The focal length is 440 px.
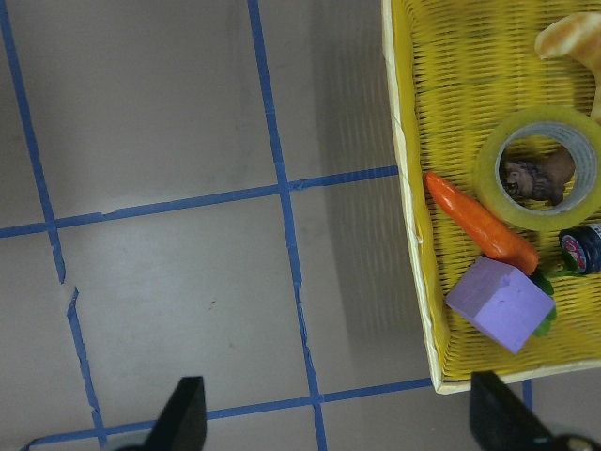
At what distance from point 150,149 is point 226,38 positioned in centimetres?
13.3

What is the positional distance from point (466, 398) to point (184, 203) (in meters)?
0.373

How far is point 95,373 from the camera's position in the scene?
47.3 cm

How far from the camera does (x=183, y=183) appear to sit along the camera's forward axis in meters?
0.443

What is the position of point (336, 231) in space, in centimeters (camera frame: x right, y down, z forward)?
(3.6, 0.5, 45.3)

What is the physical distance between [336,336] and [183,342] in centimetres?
16.5

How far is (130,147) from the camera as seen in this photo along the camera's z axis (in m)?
0.436

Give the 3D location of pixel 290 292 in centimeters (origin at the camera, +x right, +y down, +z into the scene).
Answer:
(-1.2, 6.9, 46.2)

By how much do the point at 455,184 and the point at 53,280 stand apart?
428 millimetres

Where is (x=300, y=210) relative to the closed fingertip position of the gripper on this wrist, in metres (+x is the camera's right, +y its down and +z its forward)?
(-0.014, -0.074, 0.288)

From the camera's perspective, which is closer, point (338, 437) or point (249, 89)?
point (249, 89)

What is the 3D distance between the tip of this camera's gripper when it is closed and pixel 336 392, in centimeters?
34.4

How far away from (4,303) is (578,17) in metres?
0.632

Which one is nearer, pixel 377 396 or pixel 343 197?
pixel 343 197

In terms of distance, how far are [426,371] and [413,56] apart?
329mm

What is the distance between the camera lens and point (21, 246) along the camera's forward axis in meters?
0.451

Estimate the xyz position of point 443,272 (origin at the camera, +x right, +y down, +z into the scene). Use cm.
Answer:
(14.6, 4.6, 44.8)

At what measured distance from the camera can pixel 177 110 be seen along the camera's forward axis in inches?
16.98

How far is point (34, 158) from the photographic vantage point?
0.437 m

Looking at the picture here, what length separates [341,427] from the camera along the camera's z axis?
0.486 metres

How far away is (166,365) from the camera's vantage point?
0.473m

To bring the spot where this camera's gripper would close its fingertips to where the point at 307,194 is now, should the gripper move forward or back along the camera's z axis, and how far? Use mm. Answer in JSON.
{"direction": "forward", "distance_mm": 286}

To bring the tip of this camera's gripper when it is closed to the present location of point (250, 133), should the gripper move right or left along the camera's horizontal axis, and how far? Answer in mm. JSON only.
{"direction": "left", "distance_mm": 64}

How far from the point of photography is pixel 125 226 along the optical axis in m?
0.449

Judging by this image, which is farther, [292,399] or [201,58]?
[292,399]
